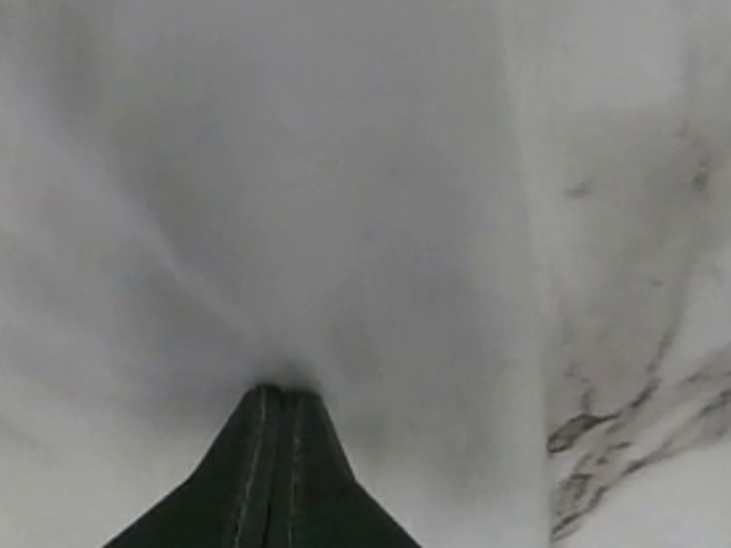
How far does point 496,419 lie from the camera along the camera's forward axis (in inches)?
6.13

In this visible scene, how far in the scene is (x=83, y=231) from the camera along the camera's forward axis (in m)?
0.131

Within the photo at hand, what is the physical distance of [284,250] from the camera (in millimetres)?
132

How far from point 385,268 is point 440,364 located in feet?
0.064

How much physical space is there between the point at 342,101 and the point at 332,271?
24 millimetres

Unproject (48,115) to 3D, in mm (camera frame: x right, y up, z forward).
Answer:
(-37, 19, 120)

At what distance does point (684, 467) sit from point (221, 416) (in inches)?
2.93

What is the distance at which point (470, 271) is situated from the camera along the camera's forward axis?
136 mm

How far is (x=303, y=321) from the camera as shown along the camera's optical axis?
0.139 meters

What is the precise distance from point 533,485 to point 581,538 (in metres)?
0.018

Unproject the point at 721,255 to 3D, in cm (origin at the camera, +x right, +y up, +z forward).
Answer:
(4.7, 0.2, 13.8)

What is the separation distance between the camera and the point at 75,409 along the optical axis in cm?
15.1

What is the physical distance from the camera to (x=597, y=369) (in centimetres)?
15.1

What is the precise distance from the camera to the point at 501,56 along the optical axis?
0.117 m

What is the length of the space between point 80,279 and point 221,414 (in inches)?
1.17

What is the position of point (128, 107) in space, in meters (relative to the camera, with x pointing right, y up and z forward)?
(-0.027, 0.019, 0.119)

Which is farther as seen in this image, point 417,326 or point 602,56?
point 417,326

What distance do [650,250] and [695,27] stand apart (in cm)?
3.2

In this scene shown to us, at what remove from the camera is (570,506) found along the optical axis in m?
0.172
